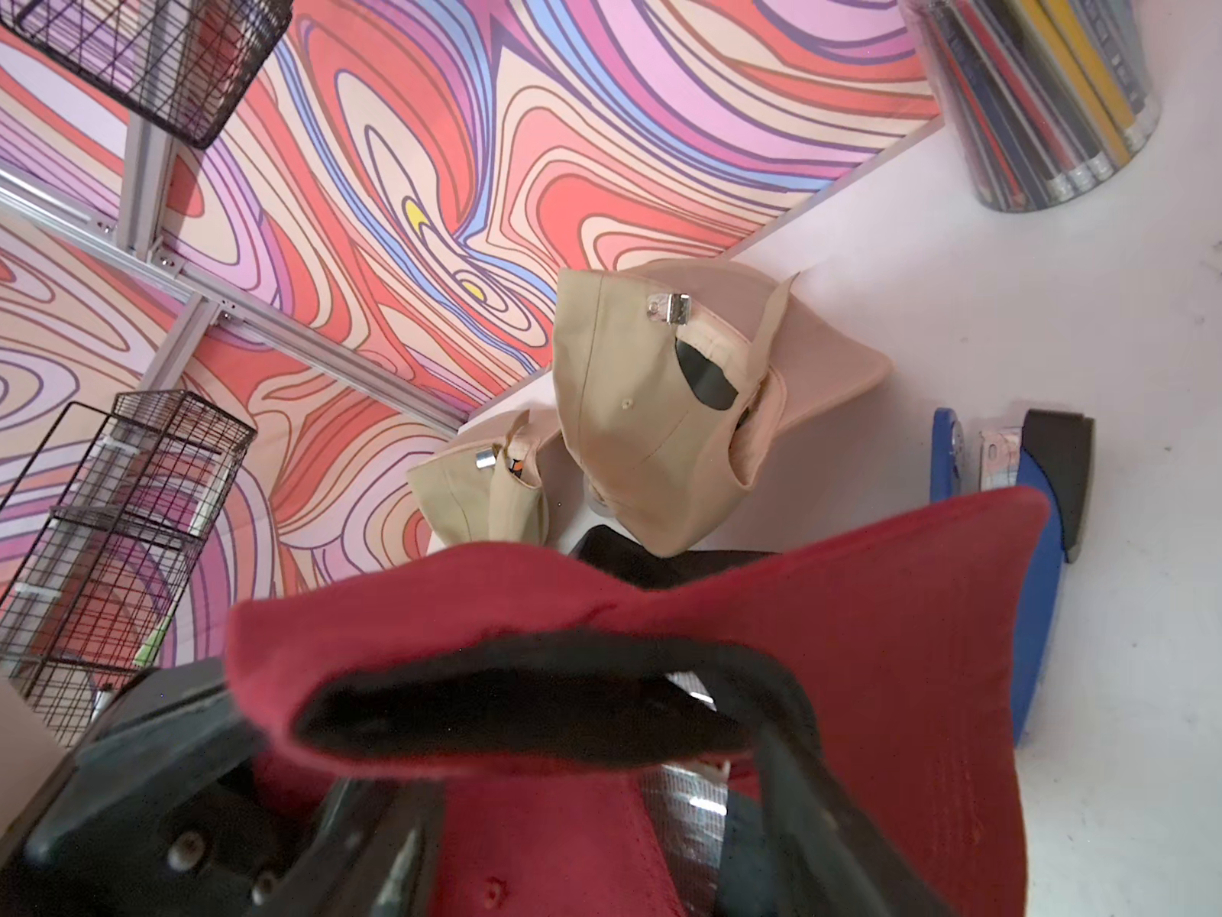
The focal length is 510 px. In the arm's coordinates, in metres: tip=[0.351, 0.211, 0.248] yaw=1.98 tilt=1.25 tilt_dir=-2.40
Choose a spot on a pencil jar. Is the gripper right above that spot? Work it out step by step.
Pencil jar: pixel (1036, 68)
Spot straight below the gripper: (982, 827)
Offset right in the image ≈ 0.157 m
Offset up in the image ≈ 0.275 m
Image right, in the arm's axes = (cos(yaw), sin(yaw)) = (cos(1.98), sin(1.98)) = (-0.398, 0.917)
Image up, in the arm's axes = (-sin(yaw), cos(yaw)) = (-0.917, -0.398)
Move = offset right × image right + offset up × image up = 0.157 × (-0.398, 0.917) + 0.275 × (-0.917, -0.398) = (-0.315, 0.035) m
Target = tip + move = (0.351, 0.211) + (-0.315, 0.035) = (0.036, 0.246) m
Distance to move = √((-0.315)² + 0.035²) = 0.317 m
Lined up (within 0.02 m)? 0.317 ≥ 0.02, so no
